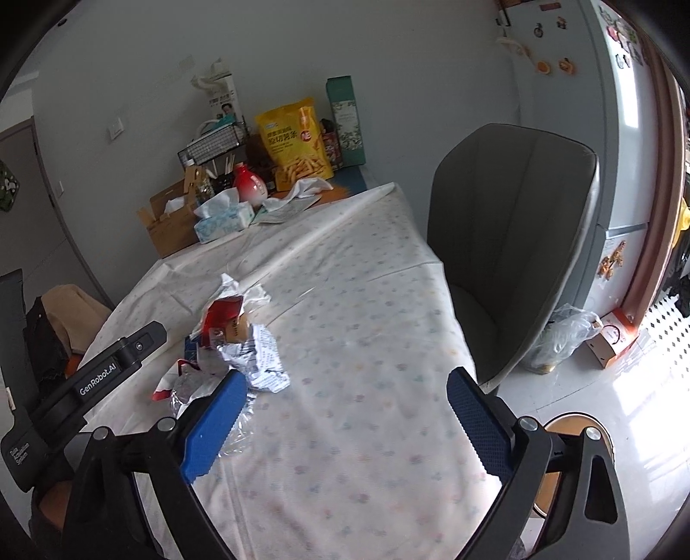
**Question:** Estimate the distance that separates the surface at <274, 343> and the surface at <477, 427>. Measure in inches.
**Answer:** 7.7 in

**Question:** What's the depth of the surface at <310, 229> in this frame, in inches?
**Answer:** 17.9 in

**Question:** Could you check which is nearer to the camera, the surface at <315, 246> or the surface at <477, 427>?
**Answer:** the surface at <477, 427>

